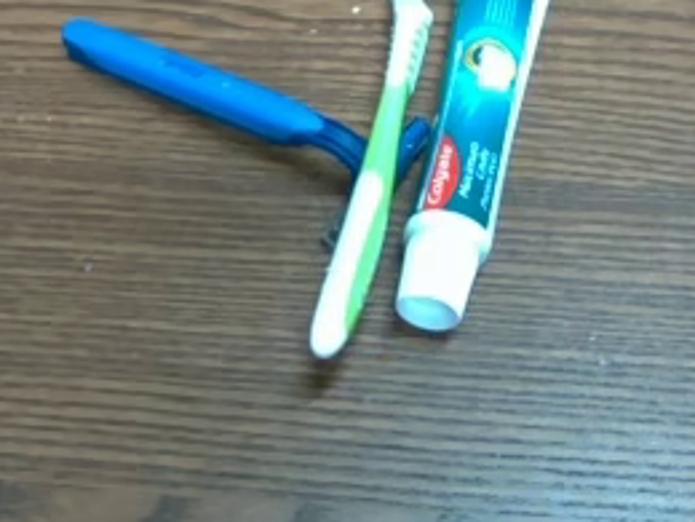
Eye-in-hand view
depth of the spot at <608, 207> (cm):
22.9
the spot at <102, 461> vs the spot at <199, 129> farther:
spot at <199, 129>
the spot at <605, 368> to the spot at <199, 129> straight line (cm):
12.9
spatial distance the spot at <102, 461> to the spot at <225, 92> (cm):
9.9
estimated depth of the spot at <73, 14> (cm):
27.5
